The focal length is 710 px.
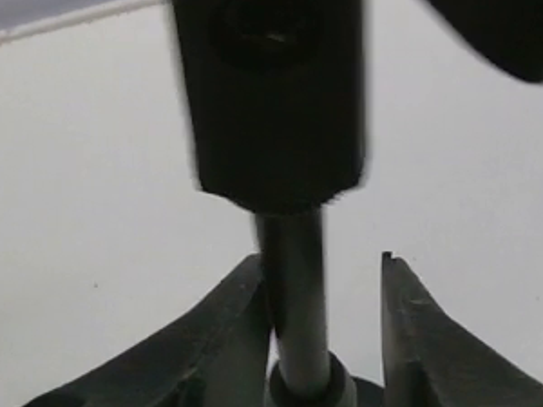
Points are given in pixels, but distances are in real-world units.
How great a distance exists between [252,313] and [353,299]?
22.8 centimetres

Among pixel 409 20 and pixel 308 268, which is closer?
pixel 308 268

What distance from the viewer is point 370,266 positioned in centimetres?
35.6

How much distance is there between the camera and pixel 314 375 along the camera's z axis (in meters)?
0.145

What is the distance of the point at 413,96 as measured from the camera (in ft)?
1.369

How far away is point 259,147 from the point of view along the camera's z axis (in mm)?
86

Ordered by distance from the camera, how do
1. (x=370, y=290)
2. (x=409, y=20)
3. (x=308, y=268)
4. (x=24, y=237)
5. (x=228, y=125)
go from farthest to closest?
(x=409, y=20)
(x=24, y=237)
(x=370, y=290)
(x=308, y=268)
(x=228, y=125)

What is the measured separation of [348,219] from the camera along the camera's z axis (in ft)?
1.224

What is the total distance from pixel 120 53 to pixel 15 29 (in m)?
0.077

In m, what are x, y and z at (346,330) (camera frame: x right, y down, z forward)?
(0.036, 0.060, 0.339)

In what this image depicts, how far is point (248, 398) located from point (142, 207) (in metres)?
0.274

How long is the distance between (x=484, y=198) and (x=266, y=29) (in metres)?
0.319

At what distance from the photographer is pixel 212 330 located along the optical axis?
106mm

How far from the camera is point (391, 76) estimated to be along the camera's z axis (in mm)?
427

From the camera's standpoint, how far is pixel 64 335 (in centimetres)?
35.2

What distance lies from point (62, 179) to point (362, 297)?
17.9 centimetres

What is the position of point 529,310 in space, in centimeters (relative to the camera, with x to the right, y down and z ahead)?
(12.6, 5.2, 33.4)

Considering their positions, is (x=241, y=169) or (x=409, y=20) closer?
(x=241, y=169)

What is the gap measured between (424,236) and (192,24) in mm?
303

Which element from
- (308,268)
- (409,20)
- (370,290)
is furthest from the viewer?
(409,20)

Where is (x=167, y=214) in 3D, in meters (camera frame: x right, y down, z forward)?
(-0.054, 0.006, 0.386)

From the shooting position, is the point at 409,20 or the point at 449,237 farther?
the point at 409,20

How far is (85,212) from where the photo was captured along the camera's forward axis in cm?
39.1
